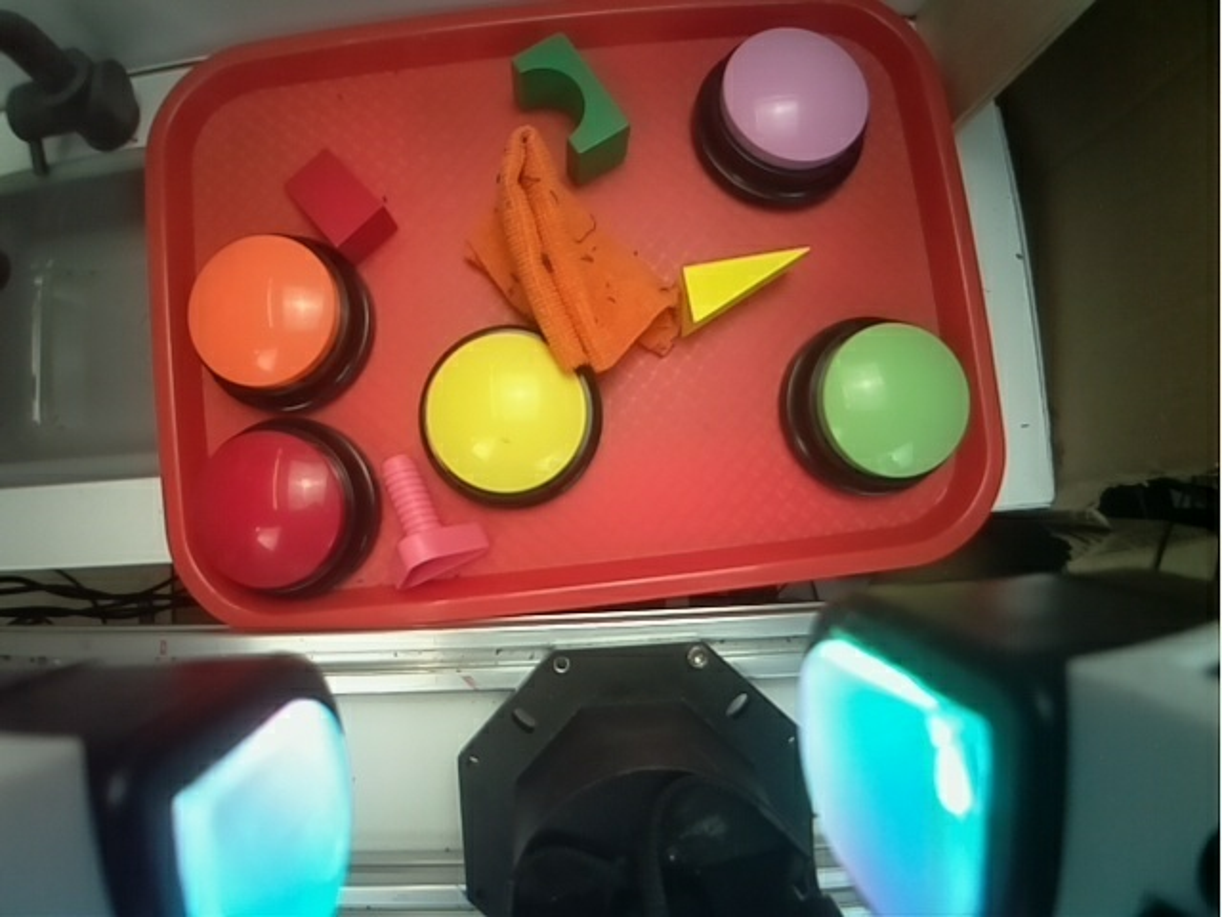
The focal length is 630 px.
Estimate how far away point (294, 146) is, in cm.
32.1
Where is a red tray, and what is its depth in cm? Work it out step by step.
Location: (694, 501)
Opposite edges: (155, 349), (975, 261)
Size in the image = √((975 − 155)² + (349 − 261)²) = 825 px
Actual size ≈ 41.1 cm
Depth = focal length × actual size / size in the image = 630 × 41.1 / 825 = 31.4 cm
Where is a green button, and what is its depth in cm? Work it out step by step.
Location: (892, 400)
Opposite edges: (894, 323), (894, 476)
Size in the image = 476 − 323 = 153 px
Actual size ≈ 7.0 cm
Depth = focal length × actual size / size in the image = 630 × 7.0 / 153 = 28.8 cm
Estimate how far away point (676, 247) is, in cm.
31.6
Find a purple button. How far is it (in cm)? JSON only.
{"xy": [795, 94], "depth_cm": 28.4}
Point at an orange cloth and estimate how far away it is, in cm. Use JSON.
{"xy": [562, 272], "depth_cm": 26.4}
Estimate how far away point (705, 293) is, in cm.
28.2
